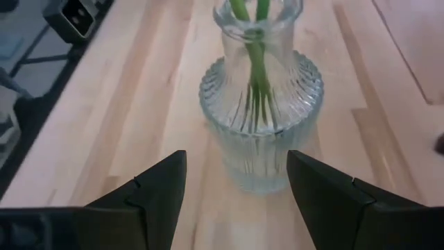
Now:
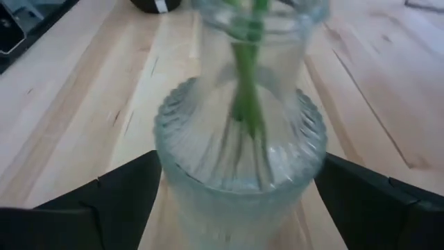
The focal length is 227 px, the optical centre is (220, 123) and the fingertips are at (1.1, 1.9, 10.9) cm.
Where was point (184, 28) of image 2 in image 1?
out of view
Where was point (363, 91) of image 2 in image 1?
[395, 35]
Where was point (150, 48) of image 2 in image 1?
[191, 17]
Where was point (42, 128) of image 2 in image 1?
[119, 92]
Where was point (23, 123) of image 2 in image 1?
[106, 89]
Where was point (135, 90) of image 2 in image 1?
[181, 56]
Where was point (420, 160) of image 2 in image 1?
[440, 97]
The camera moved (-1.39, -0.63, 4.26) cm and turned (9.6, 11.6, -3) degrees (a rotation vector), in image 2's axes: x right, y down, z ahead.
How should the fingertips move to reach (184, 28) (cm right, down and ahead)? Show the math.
Same point in image 1: out of view, so can't triangulate
Depth by eye ≈ 30.5 cm
Right of the camera = (x - centre x) × depth / focal length = (184 - 220) × 30.5 / 227 = -4.8 cm
Down from the camera = (y - centre y) × depth / focal length = (28 - 123) × 30.5 / 227 = -12.8 cm
From the fingertips = (right, down, depth) - fingertips = (-4.8, -12.8, 30.5) - (1.1, 1.9, 10.9) = (-5.9, -14.7, 19.6) cm
Between the fingers? no
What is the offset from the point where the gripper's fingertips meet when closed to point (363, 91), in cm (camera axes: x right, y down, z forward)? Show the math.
Same point in image 1: (395, 35)
Lens distortion: small
Corrected for the turn = (395, 35) rotated by (-9.6, -11.6, 3) degrees = (328, 91)
Disparity in x = 328 - 363 = -35 px
Pixels from centre = 328 - 220 = 108 px
Depth = (focal length × move right - pixels from centre × move ahead) / disparity = (227 × (-1.39) - 108 × 4.26) / (-35) = (-315.53 - 460.08) / (-35) = -775.61 / (-35) = 22.2 cm
Right of the camera ≈ 14.2 cm
Down from the camera ≈ -3.2 cm
From the fingertips = (right, down, depth) - fingertips = (14.2, -3.2, 22.2) - (1.1, 1.9, 10.9) = (13.1, -5.1, 11.3) cm
Between the fingers? no
